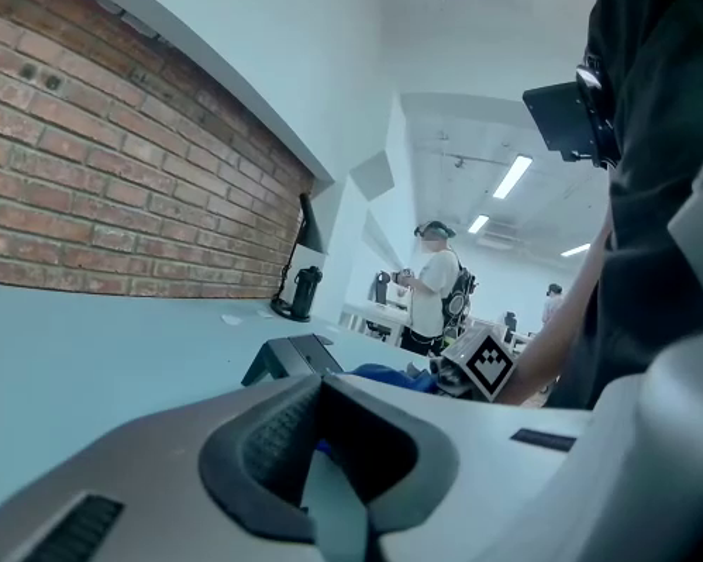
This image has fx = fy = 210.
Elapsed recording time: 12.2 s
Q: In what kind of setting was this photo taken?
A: An indoor room with work tables
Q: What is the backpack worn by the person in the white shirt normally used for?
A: Carrying things on the back
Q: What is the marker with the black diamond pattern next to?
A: The marker is next to a person's forearm.
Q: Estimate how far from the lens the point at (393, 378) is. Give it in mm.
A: 244 mm
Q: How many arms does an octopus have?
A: Eight
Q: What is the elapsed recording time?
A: 12.2 s
